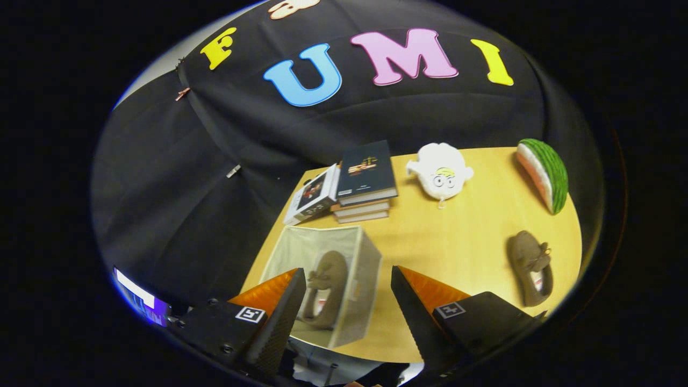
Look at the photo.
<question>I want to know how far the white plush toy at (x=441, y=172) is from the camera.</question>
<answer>~42.0 centimeters</answer>
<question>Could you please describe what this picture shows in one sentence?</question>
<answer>A fisheye view shows a robot gripper over a wooden table holding books, a white plush toy, a watermelon-slice toy, and brown shoes, one of them inside a pale fabric bin, with colourful letters on a black curtain behind.</answer>
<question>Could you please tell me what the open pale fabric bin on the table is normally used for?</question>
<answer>It is normally used for storing and organising things.</answer>
